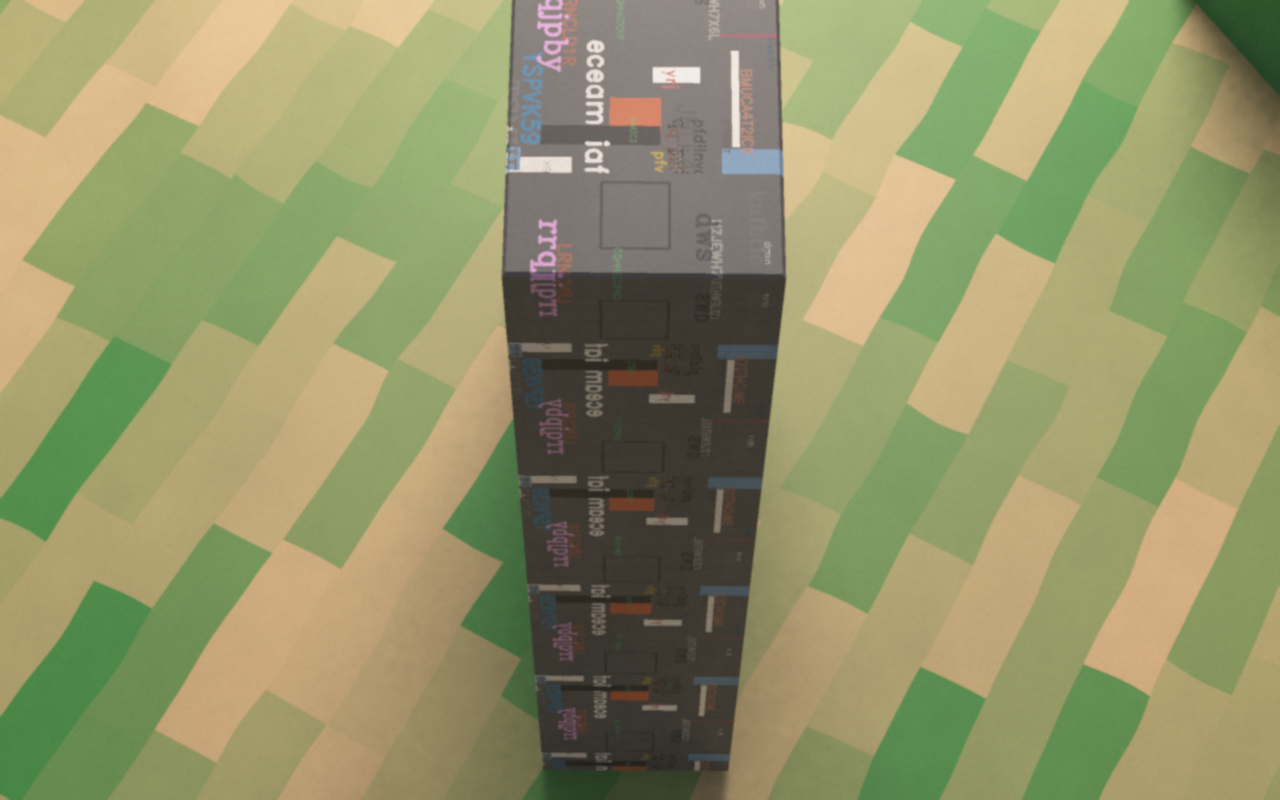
Measured from the camera, the farther of the box at 641,360 and the spot at 504,362 is the spot at 504,362.
Taking depth into account, the spot at 504,362 and the box at 641,360 are 29.4 centimetres apart.
The camera depth at the spot at 968,237 is 82.0 centimetres.
